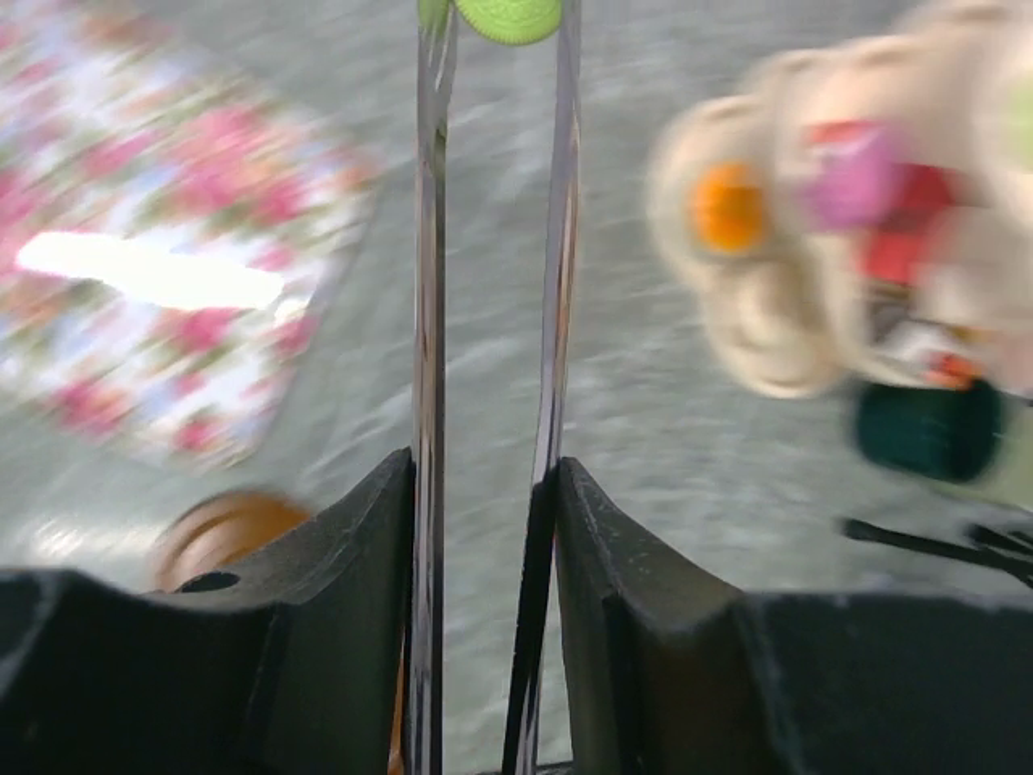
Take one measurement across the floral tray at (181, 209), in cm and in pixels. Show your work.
True span ≈ 21.8 cm
Opposite edges: (40, 405), (208, 61)
Span in the image = √((208 - 40)² + (405 - 61)²) = 383 px
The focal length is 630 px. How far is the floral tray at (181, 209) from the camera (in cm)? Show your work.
Distance from the camera = focal length · true span / span in the image = 630 · 21.8 / 383 = 35.9 cm
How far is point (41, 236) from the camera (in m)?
0.342
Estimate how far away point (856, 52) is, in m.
0.359
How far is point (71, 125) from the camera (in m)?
0.344
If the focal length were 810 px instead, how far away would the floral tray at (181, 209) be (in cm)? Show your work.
Distance from the camera = focal length · true span / span in the image = 810 · 21.8 / 383 = 46.1 cm
